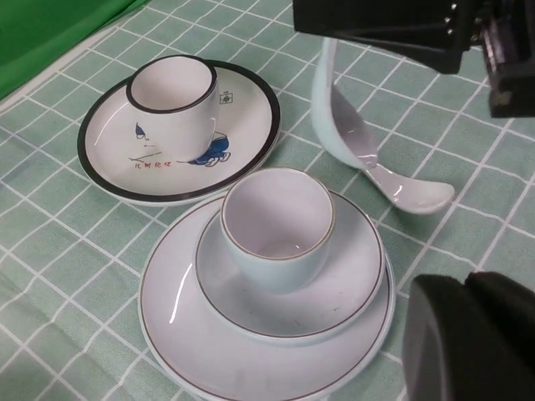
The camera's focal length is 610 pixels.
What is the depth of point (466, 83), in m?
0.573
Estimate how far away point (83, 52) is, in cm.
70.4
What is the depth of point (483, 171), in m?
0.499
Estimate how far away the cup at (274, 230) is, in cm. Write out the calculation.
Actual span ≈ 8.2 cm
Edge pixels: (264, 288), (286, 167)
Apparent span = sqrt((286 - 264)^2 + (288 - 167)^2) = 123 px
Distance from the camera = focal length * actual span / apparent span = 610 * 8.2 / 123 = 40.7 cm
